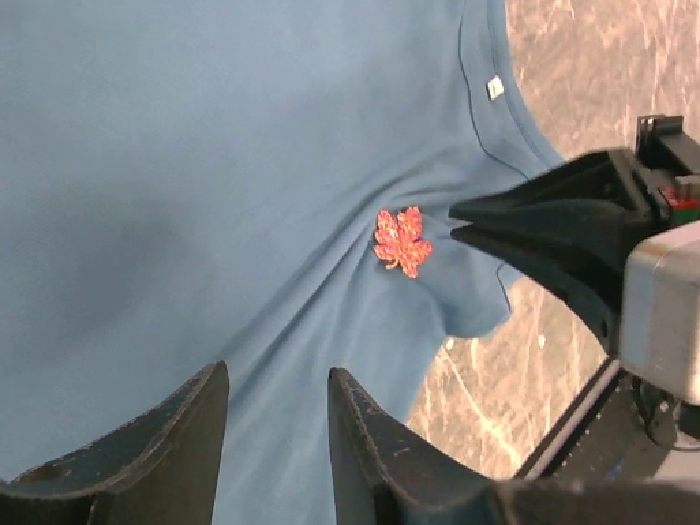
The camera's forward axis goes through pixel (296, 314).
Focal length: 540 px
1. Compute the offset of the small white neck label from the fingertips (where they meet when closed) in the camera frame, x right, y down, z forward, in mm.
(145, -178, 223)
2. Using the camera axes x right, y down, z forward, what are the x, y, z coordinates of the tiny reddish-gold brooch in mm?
(63, -40, 326)
